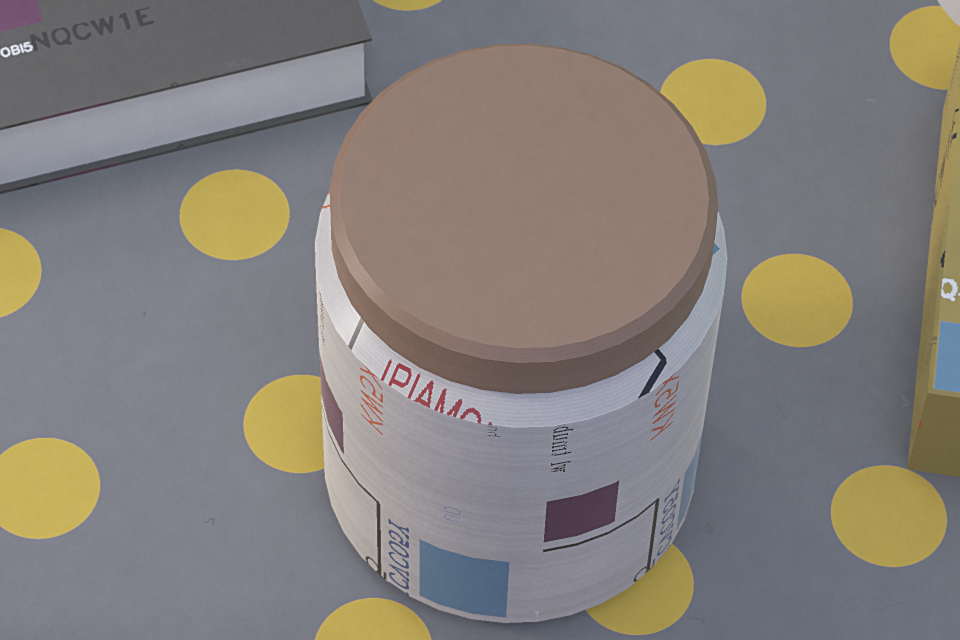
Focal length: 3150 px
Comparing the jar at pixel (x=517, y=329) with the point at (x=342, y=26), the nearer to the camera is the jar at pixel (x=517, y=329).
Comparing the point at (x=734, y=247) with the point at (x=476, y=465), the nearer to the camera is the point at (x=476, y=465).
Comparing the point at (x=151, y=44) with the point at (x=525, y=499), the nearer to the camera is the point at (x=525, y=499).
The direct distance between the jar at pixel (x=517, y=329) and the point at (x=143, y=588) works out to 131 mm.
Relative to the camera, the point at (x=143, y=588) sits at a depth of 675 mm.
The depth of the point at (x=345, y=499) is 662 mm.
